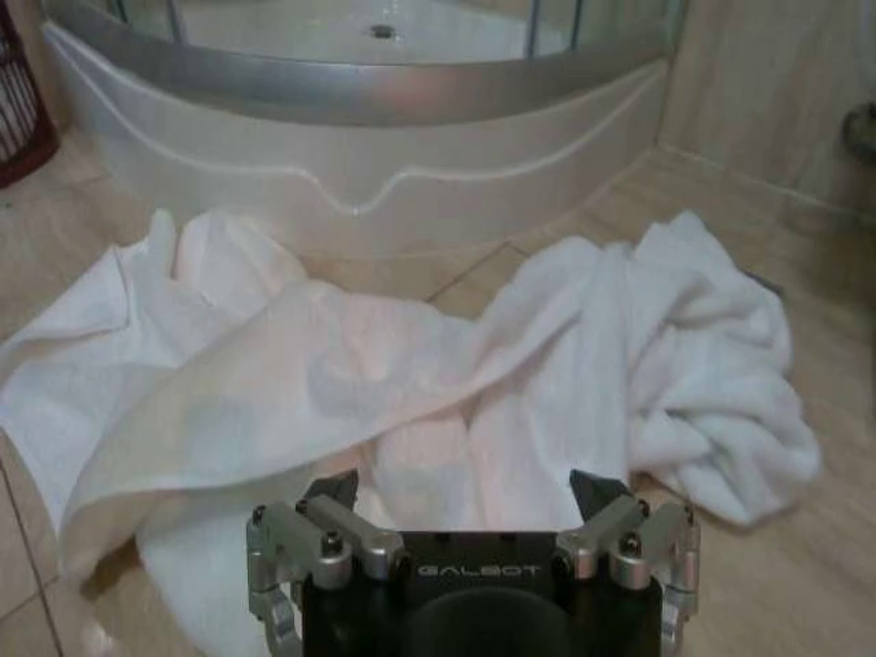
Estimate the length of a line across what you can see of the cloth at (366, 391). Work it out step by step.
Actual size ≈ 75.5 cm
Endpoints: (36, 481), (760, 286)
Apparent size = √((760 − 36)² + (481 − 286)²) = 750 px
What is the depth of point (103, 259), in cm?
57.6
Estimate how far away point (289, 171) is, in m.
0.61
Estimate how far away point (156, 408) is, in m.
0.36
